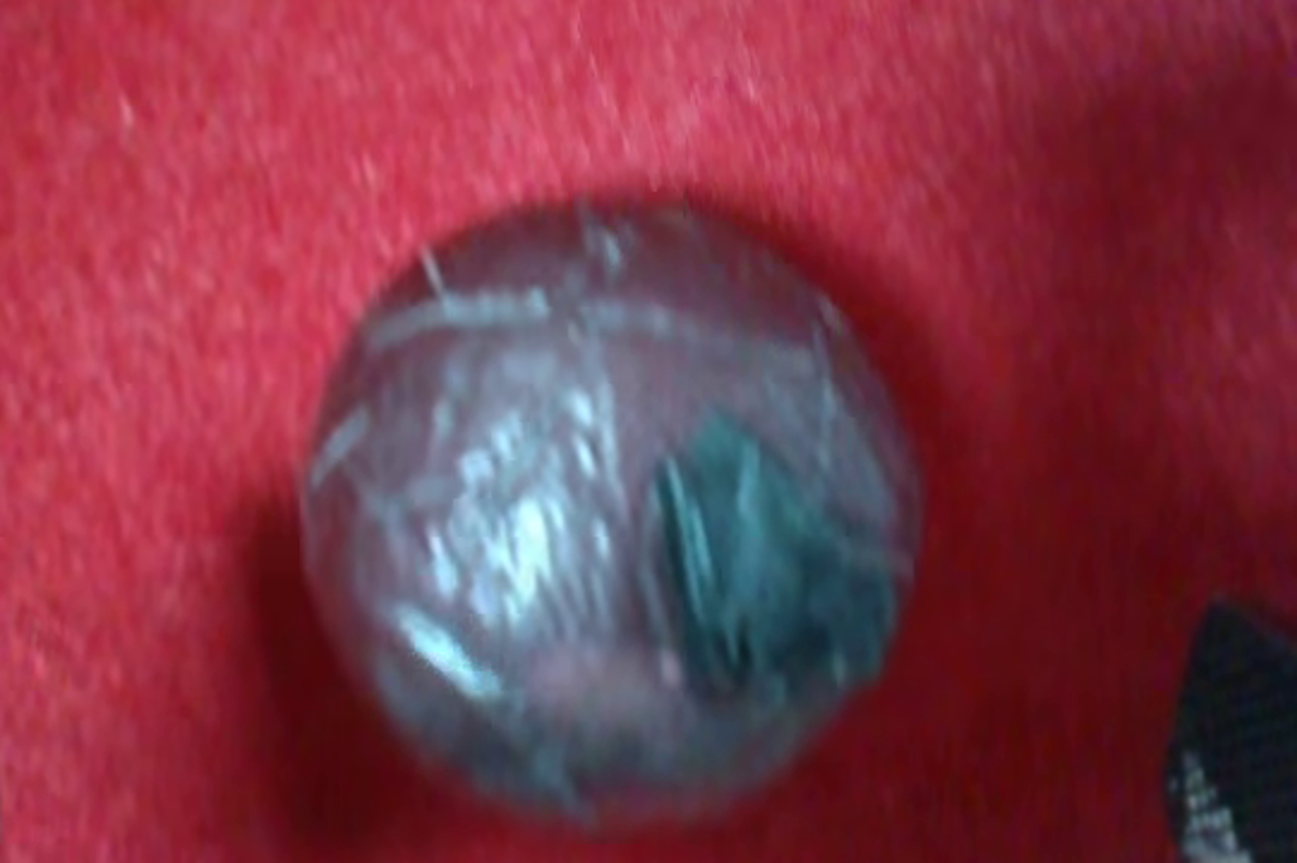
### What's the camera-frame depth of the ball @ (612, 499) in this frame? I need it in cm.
approximately 12.5 centimetres

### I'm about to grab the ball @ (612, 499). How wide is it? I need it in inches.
approximately 2.3 inches

